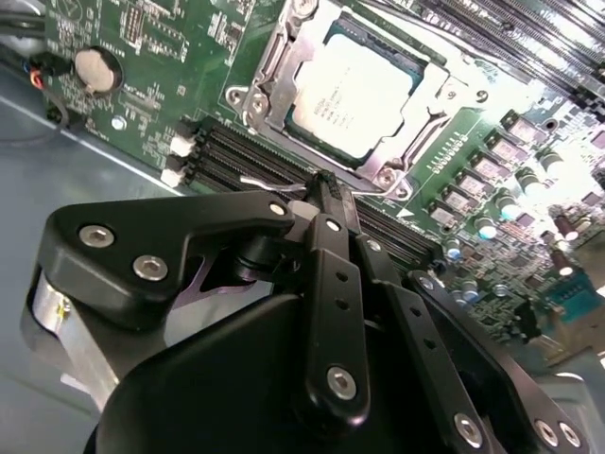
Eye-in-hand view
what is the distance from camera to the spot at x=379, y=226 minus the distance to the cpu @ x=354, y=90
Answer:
about 4.4 cm
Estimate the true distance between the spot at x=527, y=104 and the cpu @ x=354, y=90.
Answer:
about 7.2 cm
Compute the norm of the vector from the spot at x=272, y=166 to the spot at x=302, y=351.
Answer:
about 13.7 cm
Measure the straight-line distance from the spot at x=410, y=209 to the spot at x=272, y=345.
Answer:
about 14.0 cm
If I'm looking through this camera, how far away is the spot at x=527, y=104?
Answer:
about 15.5 cm
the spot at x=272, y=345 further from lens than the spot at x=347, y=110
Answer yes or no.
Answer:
no
